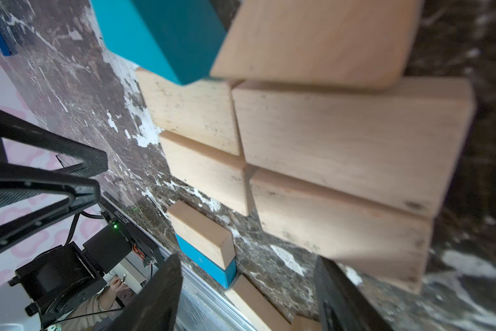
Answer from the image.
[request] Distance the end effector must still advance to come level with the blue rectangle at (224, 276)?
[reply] ~0.050 m
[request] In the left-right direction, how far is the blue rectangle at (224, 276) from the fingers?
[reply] 0.019 m to the left
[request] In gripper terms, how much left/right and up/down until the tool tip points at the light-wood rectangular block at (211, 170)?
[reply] 0.018 m to the left and 0.029 m up
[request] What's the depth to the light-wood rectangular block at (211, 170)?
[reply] ~0.107 m
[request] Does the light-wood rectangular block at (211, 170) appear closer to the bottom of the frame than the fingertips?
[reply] no
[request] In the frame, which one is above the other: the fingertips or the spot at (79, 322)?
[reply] the fingertips
